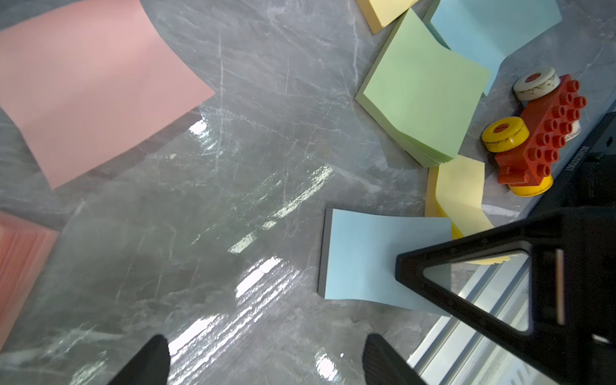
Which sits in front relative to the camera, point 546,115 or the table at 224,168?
Looks like the table at 224,168.
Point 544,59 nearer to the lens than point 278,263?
no
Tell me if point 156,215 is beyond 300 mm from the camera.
no
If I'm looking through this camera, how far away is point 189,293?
137 mm from the camera.
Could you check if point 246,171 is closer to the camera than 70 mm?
no
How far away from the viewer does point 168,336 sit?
I'd say 131 mm.
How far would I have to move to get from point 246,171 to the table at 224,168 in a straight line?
Around 13 mm, point to point.
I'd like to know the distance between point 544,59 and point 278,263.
That's roughly 331 mm.
